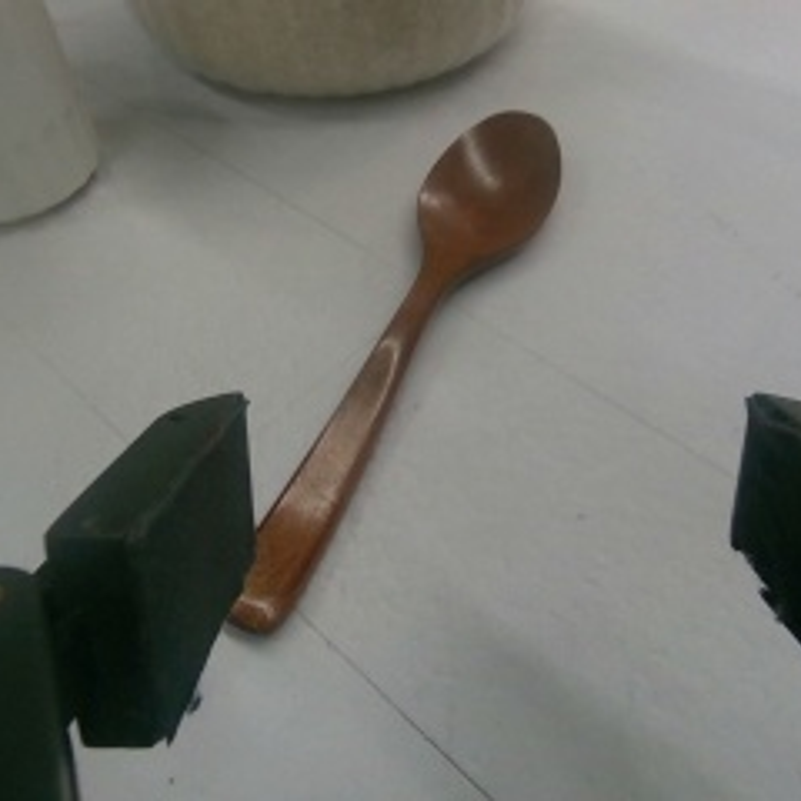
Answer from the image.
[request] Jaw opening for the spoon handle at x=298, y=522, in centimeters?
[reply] 1.3 centimeters.
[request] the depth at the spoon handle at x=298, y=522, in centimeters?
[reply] 16.6 centimeters.
